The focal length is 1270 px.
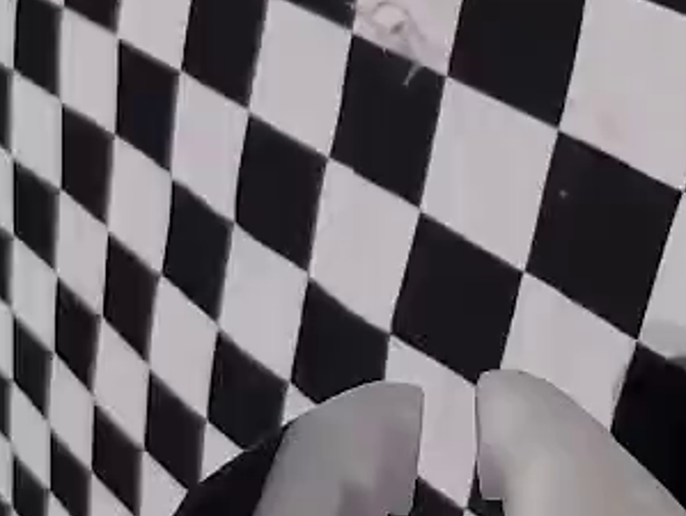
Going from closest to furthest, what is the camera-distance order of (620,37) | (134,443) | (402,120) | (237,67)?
(620,37) < (402,120) < (237,67) < (134,443)

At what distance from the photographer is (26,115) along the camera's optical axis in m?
0.27

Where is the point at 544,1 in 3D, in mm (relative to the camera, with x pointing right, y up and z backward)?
(26, 33, -156)

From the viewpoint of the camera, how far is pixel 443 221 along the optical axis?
17.8 centimetres

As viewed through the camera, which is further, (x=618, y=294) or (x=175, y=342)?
(x=175, y=342)

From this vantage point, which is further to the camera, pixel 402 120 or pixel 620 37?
pixel 402 120

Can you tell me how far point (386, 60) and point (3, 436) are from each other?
183 millimetres

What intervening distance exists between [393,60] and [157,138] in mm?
66

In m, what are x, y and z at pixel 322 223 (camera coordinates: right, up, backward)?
(-0.003, 0.005, -0.198)

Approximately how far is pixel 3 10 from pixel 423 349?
0.14m

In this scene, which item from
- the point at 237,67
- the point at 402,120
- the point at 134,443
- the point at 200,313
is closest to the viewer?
the point at 402,120

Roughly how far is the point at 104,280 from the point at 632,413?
0.13m

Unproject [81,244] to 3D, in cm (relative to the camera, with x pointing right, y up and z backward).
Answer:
(-5.5, 0.3, -26.1)

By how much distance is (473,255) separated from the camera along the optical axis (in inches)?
6.89

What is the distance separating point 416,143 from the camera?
0.588ft

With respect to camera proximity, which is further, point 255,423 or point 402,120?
point 255,423

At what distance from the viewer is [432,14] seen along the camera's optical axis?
0.17 m

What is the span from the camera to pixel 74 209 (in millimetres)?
260

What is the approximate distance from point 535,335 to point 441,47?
4.2 cm

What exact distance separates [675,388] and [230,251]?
9.2 cm

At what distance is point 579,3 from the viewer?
0.501 ft

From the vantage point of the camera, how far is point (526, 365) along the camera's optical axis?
0.17 meters

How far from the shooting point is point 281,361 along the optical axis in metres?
0.21
